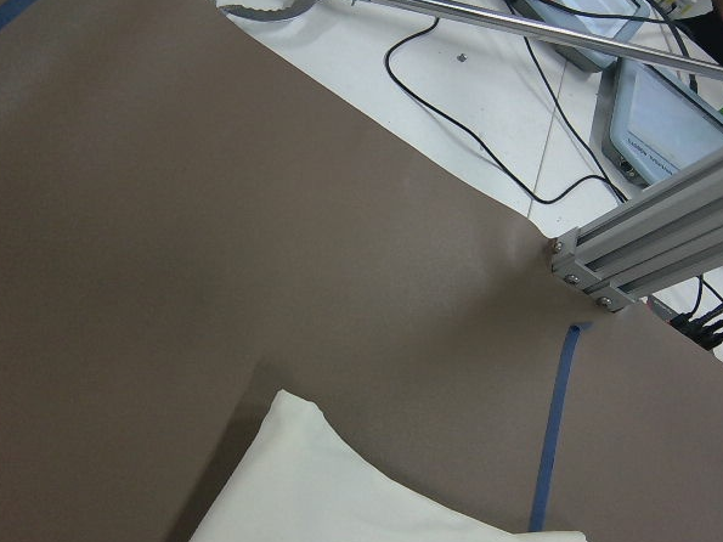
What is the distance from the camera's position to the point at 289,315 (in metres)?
0.312

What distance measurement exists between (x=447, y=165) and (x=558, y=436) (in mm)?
295

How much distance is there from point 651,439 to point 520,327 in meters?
0.130

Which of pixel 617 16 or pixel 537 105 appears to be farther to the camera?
pixel 617 16

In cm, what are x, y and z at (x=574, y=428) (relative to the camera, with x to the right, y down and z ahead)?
(14.1, 10.5, 37.1)

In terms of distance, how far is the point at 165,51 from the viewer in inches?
13.40

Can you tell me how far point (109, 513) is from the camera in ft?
0.787

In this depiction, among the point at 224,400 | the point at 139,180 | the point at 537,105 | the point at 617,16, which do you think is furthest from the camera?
the point at 617,16

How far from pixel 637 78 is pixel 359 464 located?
68.4 cm

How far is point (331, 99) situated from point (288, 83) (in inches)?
1.19

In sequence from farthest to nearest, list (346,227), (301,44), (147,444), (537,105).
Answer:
1. (537,105)
2. (301,44)
3. (346,227)
4. (147,444)

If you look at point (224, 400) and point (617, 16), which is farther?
point (617, 16)

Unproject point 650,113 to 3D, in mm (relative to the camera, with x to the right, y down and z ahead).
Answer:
(375, -204, 729)

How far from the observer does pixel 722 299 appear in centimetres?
64.4

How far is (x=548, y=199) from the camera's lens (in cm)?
61.5

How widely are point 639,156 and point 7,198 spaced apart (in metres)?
0.656

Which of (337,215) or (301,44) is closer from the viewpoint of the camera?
(337,215)

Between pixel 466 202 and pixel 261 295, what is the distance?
6.79 inches

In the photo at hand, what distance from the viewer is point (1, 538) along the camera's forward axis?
22.1cm

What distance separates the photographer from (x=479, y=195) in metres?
0.413

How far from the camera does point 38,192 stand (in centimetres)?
27.7

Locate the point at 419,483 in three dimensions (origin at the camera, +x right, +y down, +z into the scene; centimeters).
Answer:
(3.2, 11.6, 30.8)

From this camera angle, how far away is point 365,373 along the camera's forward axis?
319mm
